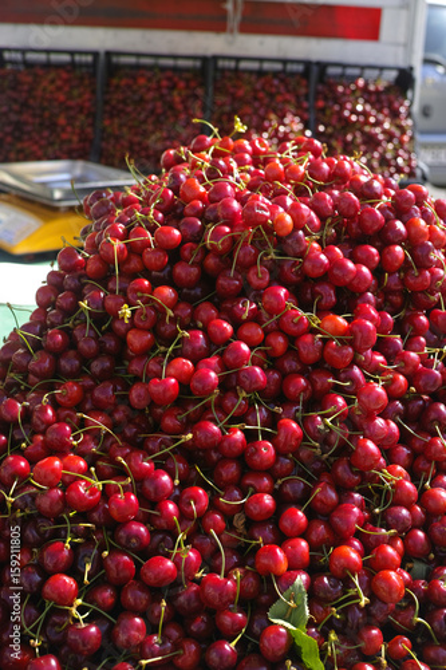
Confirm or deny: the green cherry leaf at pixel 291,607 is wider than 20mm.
Yes.
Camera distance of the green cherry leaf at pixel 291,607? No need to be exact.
722mm from the camera.
